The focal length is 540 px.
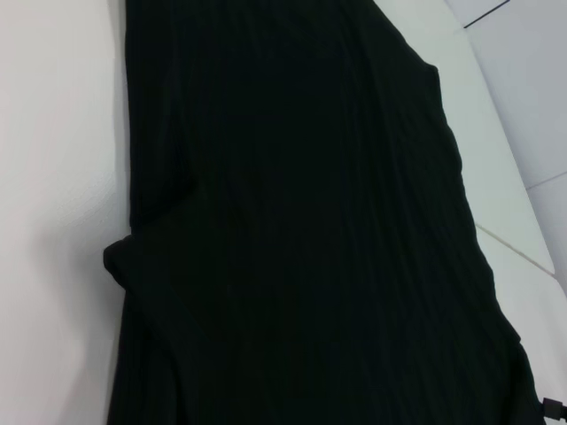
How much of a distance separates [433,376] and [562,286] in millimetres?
600

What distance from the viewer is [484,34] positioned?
1100 mm

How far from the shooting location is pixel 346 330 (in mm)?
350

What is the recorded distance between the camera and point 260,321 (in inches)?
11.39

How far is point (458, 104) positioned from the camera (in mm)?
838

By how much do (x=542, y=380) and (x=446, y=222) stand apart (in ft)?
0.745

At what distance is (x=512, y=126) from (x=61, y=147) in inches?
37.63

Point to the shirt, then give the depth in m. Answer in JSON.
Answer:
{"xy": [311, 240], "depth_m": 0.362}

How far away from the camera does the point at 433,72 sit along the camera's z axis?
0.760 m

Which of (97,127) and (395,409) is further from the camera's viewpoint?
(395,409)

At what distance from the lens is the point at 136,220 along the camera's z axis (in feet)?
0.842

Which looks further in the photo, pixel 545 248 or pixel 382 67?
pixel 545 248

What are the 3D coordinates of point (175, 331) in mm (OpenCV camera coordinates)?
(-44, 50, 235)

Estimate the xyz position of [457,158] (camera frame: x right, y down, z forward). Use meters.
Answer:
(0.224, -0.072, 0.677)

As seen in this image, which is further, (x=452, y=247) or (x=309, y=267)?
(x=452, y=247)

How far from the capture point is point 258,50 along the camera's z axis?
415mm

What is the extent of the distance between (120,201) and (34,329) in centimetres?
7.6

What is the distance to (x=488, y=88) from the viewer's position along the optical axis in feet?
3.494

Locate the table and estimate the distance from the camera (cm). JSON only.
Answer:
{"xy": [52, 221], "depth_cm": 22.7}
